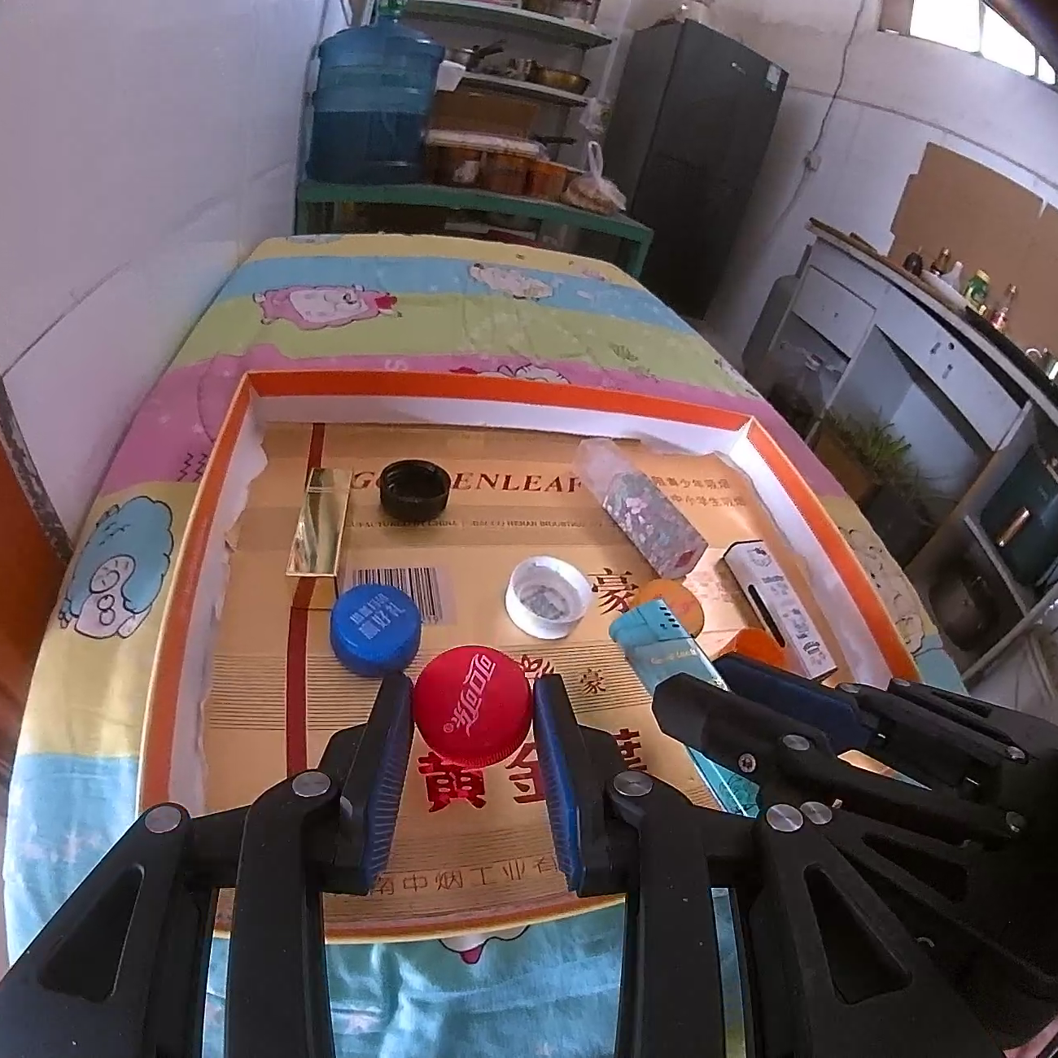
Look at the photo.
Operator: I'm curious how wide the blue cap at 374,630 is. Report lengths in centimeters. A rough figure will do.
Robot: 3
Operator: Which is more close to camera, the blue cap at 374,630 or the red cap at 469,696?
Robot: red cap
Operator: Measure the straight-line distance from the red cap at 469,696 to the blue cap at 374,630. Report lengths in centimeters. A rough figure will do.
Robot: 5
